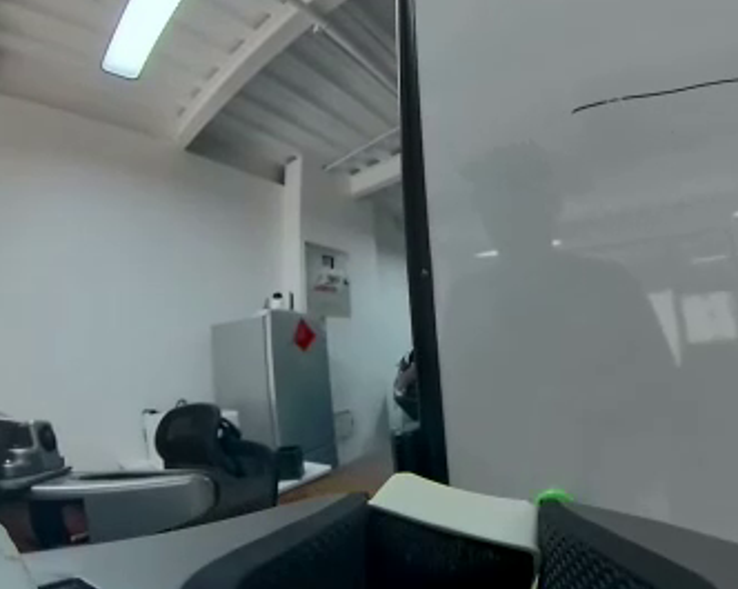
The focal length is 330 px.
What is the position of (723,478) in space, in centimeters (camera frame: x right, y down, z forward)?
(20.0, 10.7, 10.8)

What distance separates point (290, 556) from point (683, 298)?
0.743 feet

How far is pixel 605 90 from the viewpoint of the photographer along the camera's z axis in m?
0.186

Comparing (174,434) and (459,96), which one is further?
(174,434)

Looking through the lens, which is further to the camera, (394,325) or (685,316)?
(394,325)

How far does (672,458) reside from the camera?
0.132 metres

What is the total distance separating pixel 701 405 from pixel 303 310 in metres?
2.888

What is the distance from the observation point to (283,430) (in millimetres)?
2068

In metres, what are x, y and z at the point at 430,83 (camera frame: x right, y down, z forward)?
(0.049, -0.201, 0.291)

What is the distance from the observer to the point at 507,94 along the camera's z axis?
23.8 cm

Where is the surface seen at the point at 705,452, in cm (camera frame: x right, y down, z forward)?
(19.1, 9.1, 11.9)

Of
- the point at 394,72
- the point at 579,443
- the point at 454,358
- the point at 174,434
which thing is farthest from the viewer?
the point at 394,72

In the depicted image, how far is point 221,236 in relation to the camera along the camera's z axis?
2765mm

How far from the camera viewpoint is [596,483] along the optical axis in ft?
0.524

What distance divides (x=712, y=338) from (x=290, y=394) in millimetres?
2240

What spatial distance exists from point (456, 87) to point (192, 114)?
2699mm

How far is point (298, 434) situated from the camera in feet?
7.070

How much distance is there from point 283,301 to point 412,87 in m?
2.311

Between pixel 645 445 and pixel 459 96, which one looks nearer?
pixel 645 445

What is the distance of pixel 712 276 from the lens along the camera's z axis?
13.2 cm

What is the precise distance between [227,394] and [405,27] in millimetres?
2408

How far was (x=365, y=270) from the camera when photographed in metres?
3.562

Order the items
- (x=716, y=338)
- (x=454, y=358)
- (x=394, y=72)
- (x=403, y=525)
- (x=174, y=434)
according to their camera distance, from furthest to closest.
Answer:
(x=394, y=72) > (x=174, y=434) > (x=454, y=358) > (x=716, y=338) > (x=403, y=525)
